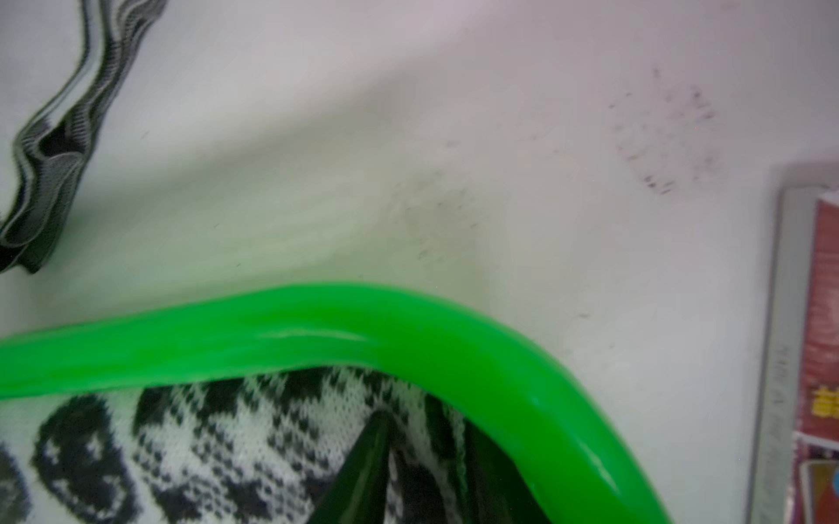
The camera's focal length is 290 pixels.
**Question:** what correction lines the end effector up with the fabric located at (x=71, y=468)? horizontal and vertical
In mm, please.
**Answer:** 150 mm left; 42 mm down

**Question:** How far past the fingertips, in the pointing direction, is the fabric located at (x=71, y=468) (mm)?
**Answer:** 12 mm

